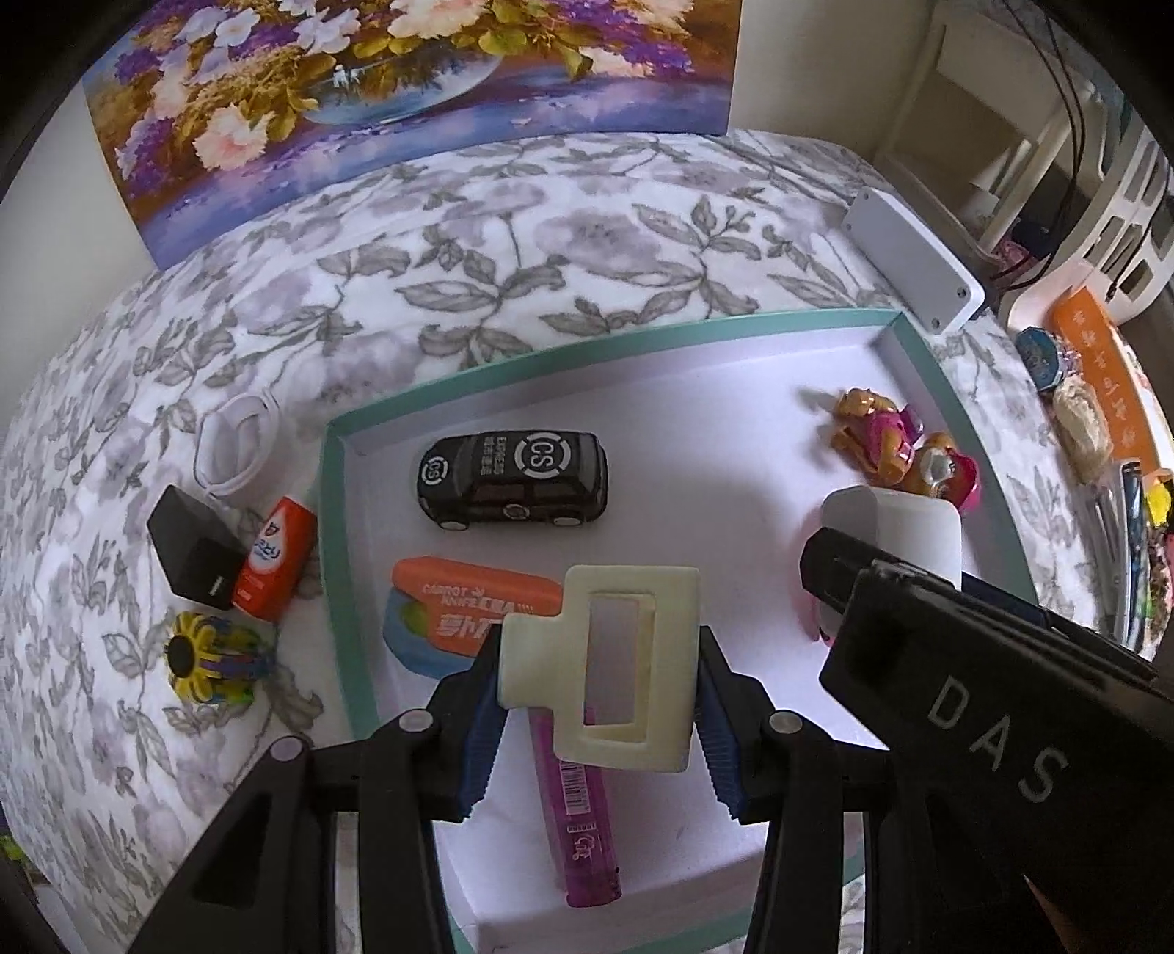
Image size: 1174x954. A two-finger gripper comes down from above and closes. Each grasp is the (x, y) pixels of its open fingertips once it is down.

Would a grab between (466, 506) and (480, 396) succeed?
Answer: No

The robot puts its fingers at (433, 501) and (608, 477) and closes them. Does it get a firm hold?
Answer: No

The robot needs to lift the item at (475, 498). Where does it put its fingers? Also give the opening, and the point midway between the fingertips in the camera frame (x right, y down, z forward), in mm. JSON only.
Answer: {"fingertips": [[409, 489], [621, 484]], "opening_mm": 84, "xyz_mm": [-32, -11, 170]}

